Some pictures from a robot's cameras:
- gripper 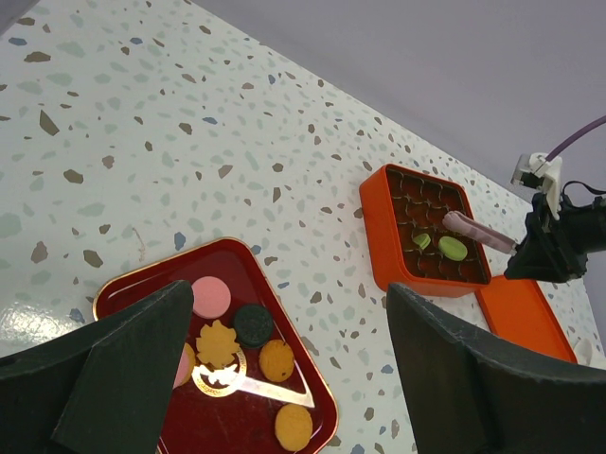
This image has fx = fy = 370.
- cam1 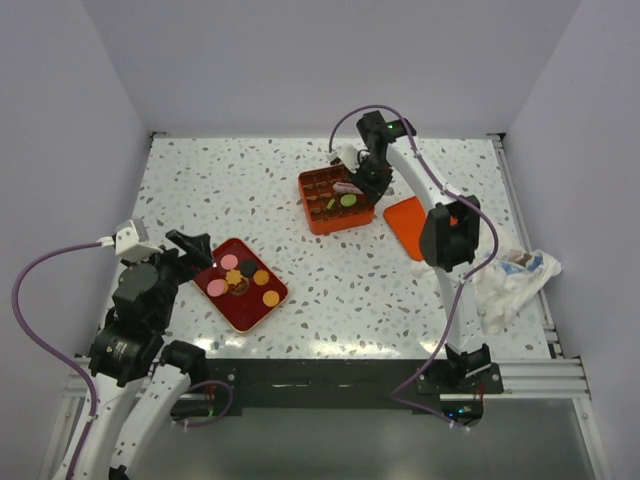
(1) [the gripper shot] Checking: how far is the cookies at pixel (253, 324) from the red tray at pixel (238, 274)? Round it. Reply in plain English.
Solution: About 6 cm apart.
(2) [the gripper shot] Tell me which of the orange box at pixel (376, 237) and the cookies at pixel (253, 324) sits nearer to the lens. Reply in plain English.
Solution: the cookies
